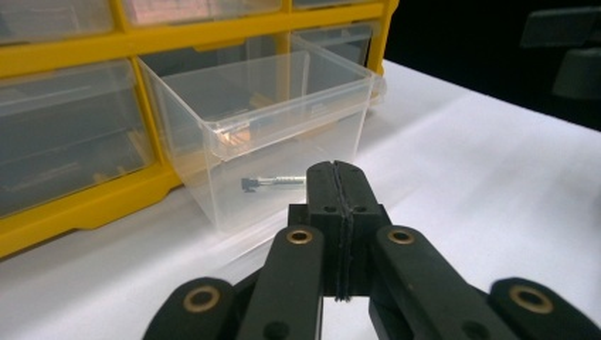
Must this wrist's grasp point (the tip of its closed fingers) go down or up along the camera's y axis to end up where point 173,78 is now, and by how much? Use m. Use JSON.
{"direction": "up", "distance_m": 0.068}

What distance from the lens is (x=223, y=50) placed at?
0.733 ft

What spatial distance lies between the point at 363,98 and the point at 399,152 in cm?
14.0

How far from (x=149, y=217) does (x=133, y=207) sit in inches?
0.53

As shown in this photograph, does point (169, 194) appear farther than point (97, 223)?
Yes

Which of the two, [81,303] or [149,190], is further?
[149,190]

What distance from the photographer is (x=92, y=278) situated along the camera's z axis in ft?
0.605

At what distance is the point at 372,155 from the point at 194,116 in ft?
0.665

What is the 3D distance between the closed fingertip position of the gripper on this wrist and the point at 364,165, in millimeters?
183

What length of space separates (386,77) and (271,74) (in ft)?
0.939

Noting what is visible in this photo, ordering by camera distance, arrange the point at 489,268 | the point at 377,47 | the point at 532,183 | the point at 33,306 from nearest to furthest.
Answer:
1. the point at 33,306
2. the point at 489,268
3. the point at 532,183
4. the point at 377,47

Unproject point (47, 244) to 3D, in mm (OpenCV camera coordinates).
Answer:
(-167, 49, 201)

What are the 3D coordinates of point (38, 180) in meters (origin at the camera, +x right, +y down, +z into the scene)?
(-0.163, 0.007, 0.190)

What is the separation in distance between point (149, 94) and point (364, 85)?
5.47 inches

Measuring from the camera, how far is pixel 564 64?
16.0cm

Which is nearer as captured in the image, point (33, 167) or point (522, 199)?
point (33, 167)

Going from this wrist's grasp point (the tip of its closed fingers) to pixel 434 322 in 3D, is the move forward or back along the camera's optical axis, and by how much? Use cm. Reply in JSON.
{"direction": "back", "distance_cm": 6.6}

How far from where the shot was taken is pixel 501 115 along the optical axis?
0.383 metres

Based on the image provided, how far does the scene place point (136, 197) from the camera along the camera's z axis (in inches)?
8.69

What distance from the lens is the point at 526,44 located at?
0.243 m

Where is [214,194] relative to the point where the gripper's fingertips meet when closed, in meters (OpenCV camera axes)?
(-0.056, 0.006, 0.051)

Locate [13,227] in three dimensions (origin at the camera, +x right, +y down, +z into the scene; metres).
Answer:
(-0.170, 0.034, 0.181)

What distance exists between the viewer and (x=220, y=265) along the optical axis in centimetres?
19.6

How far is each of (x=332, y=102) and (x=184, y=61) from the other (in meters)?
0.109

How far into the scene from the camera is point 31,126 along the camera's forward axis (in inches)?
6.91

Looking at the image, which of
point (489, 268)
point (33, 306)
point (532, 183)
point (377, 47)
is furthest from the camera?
point (377, 47)

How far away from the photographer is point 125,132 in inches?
8.25
